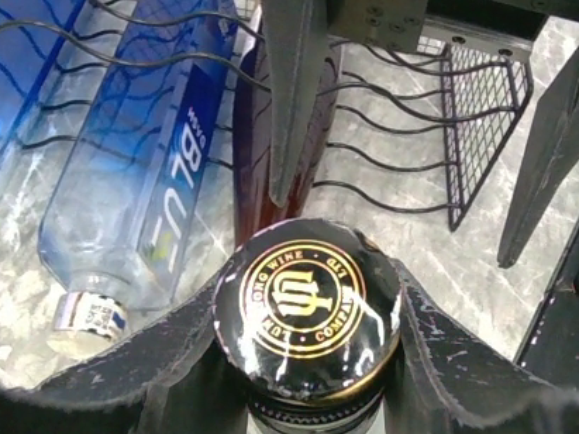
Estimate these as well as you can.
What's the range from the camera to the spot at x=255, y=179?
39.0cm

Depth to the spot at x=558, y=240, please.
45.8cm

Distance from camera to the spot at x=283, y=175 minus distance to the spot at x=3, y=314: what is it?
-14.1cm

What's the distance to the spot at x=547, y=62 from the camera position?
56.5cm

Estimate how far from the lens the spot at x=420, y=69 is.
51.9cm

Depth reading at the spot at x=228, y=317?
9.7cm

